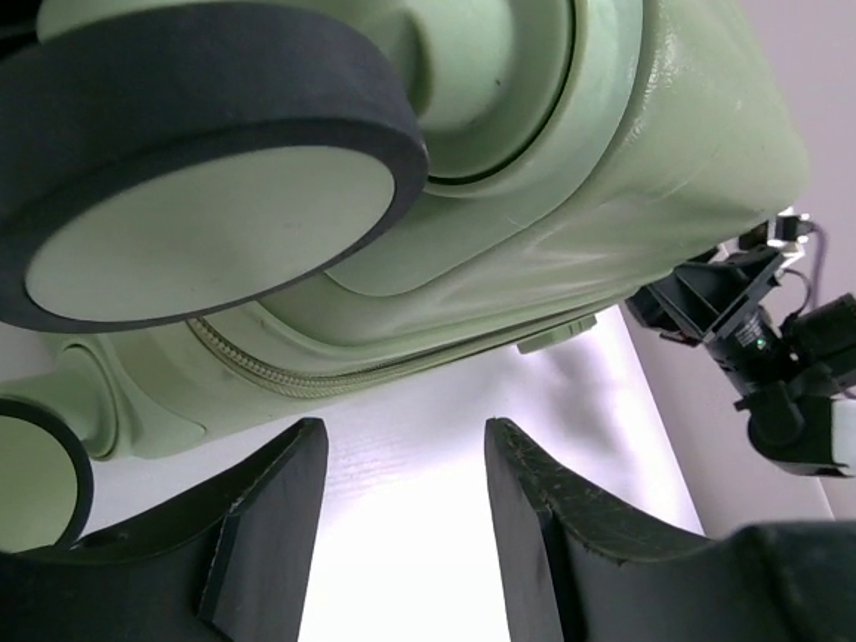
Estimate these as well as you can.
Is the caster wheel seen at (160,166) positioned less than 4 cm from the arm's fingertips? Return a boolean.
False
